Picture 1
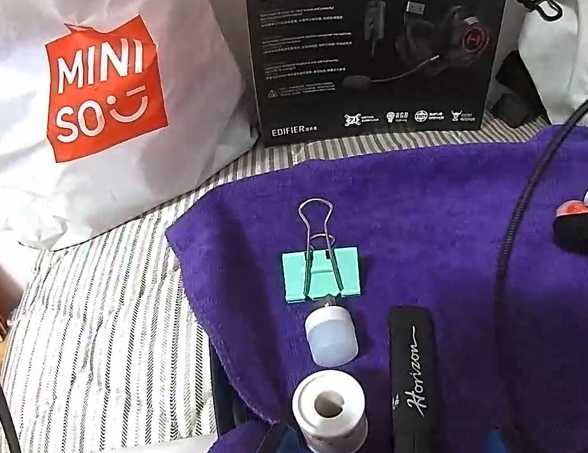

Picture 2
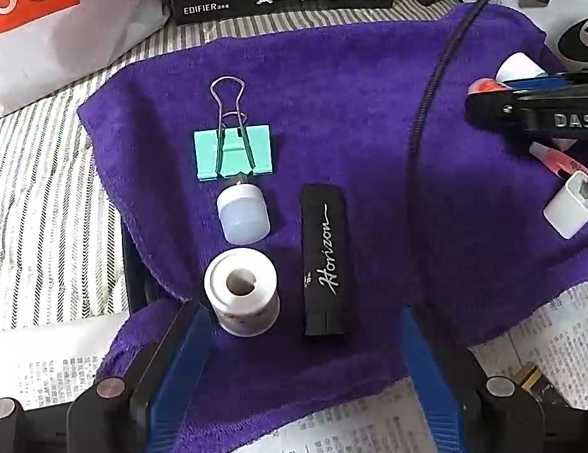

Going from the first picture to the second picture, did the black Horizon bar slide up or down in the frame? Up
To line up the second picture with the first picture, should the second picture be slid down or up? Down
